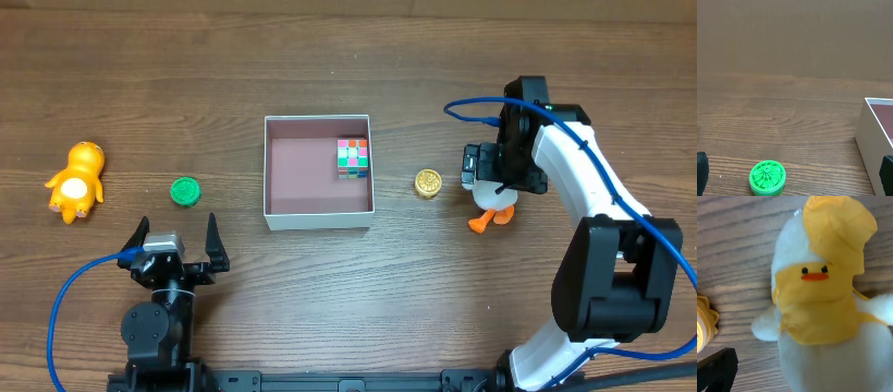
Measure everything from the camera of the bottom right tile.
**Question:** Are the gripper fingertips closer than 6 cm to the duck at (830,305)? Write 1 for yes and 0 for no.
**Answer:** 1

